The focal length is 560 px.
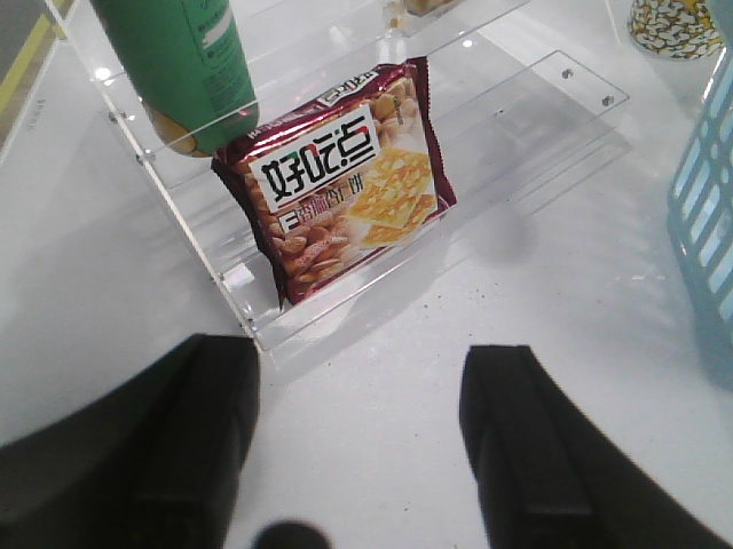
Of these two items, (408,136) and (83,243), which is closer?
(408,136)

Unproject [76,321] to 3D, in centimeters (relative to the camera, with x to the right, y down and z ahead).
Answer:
(-20.7, 5.2, 40.3)

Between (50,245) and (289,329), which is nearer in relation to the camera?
(289,329)

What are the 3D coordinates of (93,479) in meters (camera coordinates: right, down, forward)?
(-0.033, 0.028, 0.069)

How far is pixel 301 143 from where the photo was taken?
0.319 m

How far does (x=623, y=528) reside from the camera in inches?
2.66

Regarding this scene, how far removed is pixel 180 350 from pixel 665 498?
0.082 m

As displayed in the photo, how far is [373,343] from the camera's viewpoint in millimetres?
377

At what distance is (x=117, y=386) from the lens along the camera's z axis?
37.4cm

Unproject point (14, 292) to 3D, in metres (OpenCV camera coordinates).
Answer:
(-0.262, 0.032, 0.420)

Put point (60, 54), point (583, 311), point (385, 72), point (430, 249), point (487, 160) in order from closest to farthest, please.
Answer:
point (385, 72)
point (583, 311)
point (430, 249)
point (487, 160)
point (60, 54)

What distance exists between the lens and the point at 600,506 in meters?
0.072

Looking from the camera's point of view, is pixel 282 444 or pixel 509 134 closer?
pixel 282 444

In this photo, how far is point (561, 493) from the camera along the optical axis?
0.075 m

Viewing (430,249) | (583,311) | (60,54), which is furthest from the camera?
(60,54)

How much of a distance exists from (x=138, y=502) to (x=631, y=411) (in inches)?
13.16

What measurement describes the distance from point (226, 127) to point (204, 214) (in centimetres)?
13.8

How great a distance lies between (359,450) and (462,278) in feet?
0.455

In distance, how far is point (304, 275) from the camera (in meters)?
0.364

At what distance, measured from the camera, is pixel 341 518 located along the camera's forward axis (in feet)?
1.047

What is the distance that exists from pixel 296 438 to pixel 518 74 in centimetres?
37.5

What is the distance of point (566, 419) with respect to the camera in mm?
89

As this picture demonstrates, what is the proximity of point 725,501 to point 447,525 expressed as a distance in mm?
154
